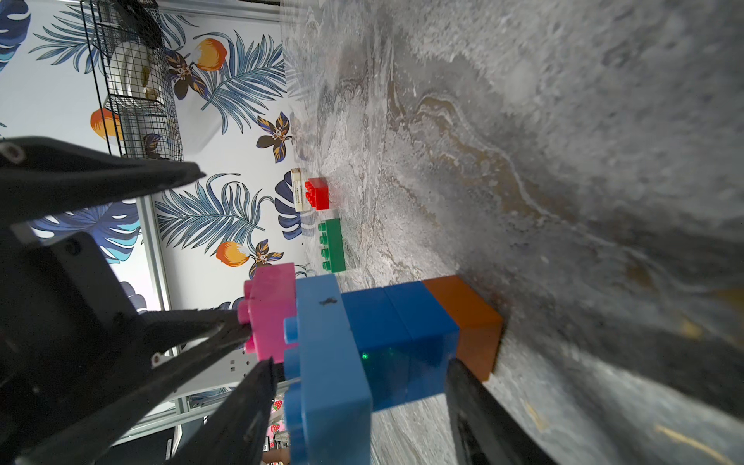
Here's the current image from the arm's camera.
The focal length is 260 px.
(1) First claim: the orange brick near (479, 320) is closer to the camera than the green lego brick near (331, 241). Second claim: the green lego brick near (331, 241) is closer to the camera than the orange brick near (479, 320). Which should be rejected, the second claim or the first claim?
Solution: the second claim
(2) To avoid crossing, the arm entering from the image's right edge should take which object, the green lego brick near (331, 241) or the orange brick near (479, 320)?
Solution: the orange brick
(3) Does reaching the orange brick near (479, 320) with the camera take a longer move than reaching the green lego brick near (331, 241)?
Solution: no
